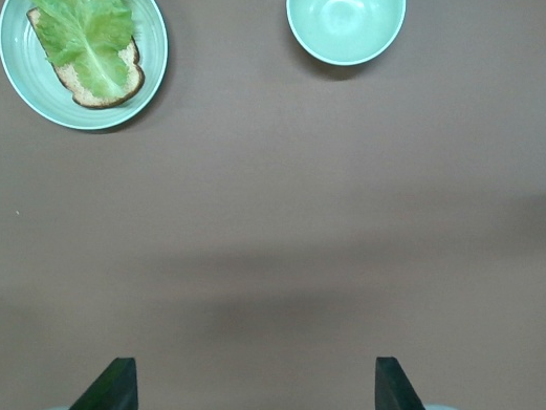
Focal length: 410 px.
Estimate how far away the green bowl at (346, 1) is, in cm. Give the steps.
Actual span ≈ 13.3 cm
Edges: (287, 11), (405, 11)
Span in pixels = 405 - 287 = 118 px
Depth = focal length × actual span / span in pixels = 410 × 13.3 / 118 = 46.2 cm
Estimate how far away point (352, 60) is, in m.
0.479
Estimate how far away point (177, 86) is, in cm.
51.6
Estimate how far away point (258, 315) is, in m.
0.556
